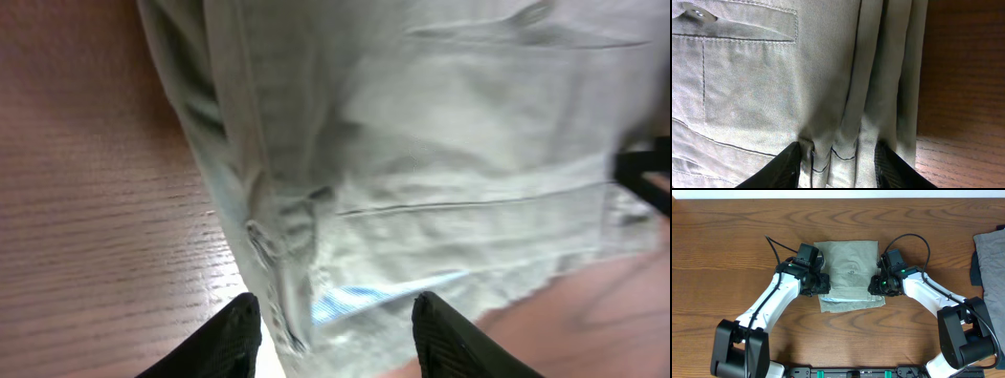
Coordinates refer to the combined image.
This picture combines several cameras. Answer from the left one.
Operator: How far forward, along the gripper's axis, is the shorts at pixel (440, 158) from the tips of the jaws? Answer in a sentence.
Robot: In the gripper's forward direction, the gap from the tips to the shorts at pixel (440, 158) measures 8 cm.
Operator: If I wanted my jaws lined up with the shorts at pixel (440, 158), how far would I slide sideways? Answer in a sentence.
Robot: The lateral offset of the shorts at pixel (440, 158) from the gripper fingertips is 5 cm to the right.
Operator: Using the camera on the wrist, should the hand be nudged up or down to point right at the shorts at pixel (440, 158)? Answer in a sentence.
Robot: In this camera frame, the fingers aim at the shorts at pixel (440, 158) once they move up.
